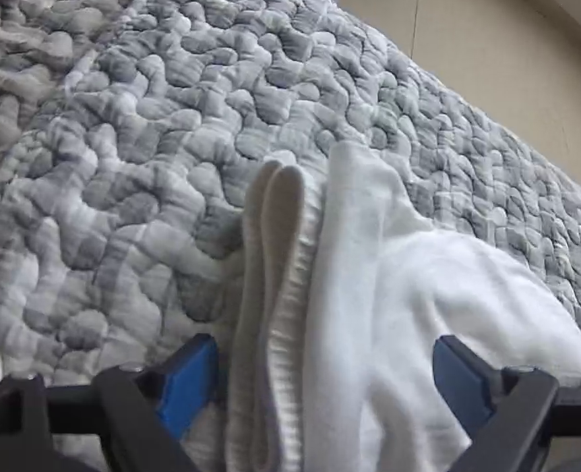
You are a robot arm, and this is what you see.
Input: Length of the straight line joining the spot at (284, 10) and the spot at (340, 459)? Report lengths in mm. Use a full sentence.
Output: The distance from the spot at (284, 10) to the spot at (340, 459) is 234 millimeters.
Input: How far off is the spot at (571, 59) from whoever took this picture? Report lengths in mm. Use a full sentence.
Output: The estimated depth of the spot at (571, 59) from the camera is 1790 millimeters.
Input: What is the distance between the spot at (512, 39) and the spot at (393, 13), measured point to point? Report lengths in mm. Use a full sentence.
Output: The 3D distance between the spot at (512, 39) and the spot at (393, 13) comes to 629 millimeters.
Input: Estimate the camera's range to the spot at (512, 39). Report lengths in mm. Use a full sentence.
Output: The distance from the camera to the spot at (512, 39) is 1533 millimeters.
